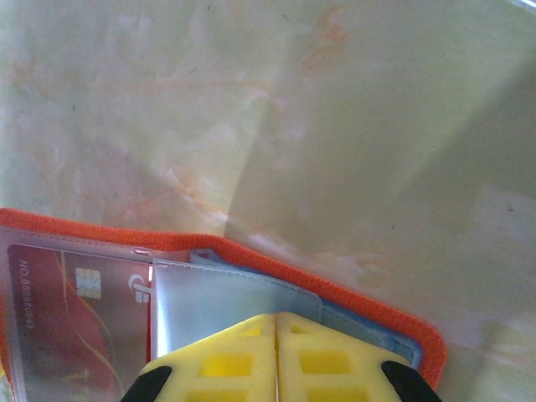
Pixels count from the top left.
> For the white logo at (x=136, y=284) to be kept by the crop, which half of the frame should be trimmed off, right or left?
right
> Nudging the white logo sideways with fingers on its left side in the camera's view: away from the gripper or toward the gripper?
toward the gripper
